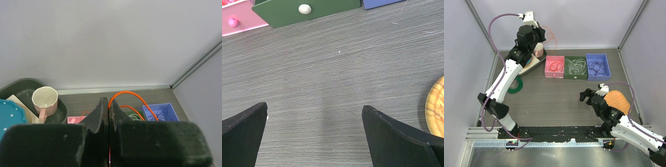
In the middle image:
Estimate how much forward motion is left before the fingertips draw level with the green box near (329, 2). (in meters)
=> roughly 0.210 meters
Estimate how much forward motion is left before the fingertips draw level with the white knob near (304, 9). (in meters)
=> roughly 0.206 meters
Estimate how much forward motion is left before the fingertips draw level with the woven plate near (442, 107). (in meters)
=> roughly 0.029 meters
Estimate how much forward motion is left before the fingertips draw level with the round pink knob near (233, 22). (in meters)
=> roughly 0.245 meters
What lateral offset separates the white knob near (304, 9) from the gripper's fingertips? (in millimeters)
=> 19 millimeters left
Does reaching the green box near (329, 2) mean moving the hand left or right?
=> right
